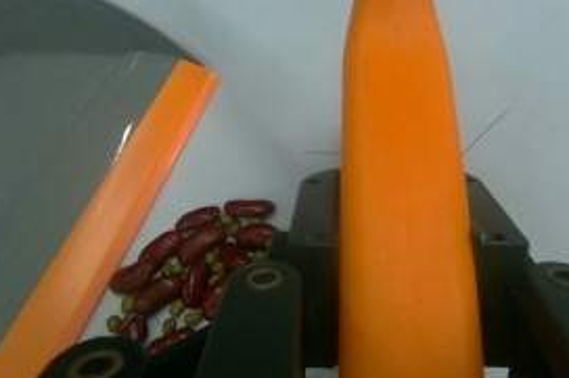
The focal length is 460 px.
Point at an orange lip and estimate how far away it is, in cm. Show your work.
Pixel: (93, 266)
Opposite edges: (65, 242), (112, 273)
Apparent span = √((112 - 65)² + (273 - 242)²) = 56 px
True span ≈ 1.9 cm
Distance = focal length · true span / apparent span = 460 · 1.9 / 56 = 15.6 cm
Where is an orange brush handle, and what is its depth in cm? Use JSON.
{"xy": [406, 182], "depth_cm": 8.3}
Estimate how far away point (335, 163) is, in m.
0.17
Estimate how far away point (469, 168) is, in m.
0.17
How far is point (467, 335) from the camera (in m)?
0.07
